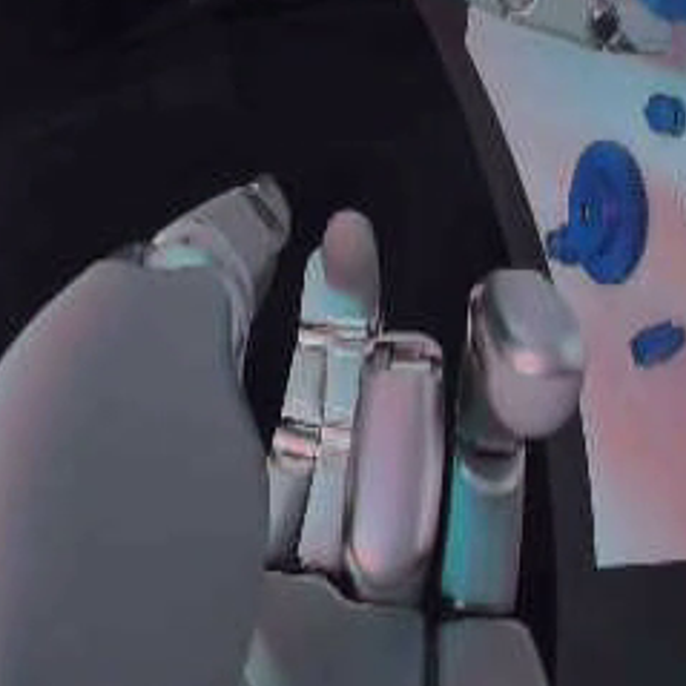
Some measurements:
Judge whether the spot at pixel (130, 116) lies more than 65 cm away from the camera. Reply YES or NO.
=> YES.
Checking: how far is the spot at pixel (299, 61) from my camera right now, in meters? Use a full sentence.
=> The estimated depth of the spot at pixel (299, 61) from the camera is 0.899 m.
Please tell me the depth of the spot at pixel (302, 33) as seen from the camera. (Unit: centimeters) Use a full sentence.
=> The spot at pixel (302, 33) is at a depth of 94.7 cm.
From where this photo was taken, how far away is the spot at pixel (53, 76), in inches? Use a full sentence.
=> The spot at pixel (53, 76) lies at roughly 41.5 in from the camera.
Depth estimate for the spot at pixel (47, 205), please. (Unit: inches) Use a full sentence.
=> The range from the camera to the spot at pixel (47, 205) is 31.8 in.
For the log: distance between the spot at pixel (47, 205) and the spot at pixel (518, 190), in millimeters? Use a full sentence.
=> The spot at pixel (518, 190) lies at a distance from the spot at pixel (47, 205) of about 1064 mm.
